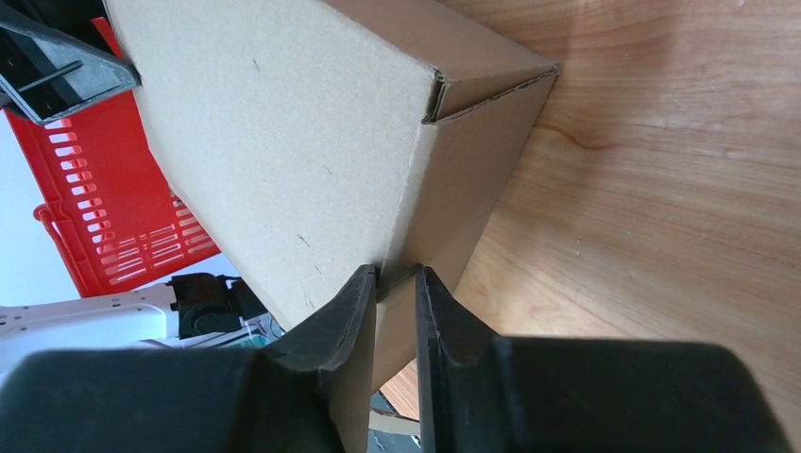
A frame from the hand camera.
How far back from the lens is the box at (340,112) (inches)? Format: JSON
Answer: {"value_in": 4.6}
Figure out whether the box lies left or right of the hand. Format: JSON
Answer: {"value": "left"}
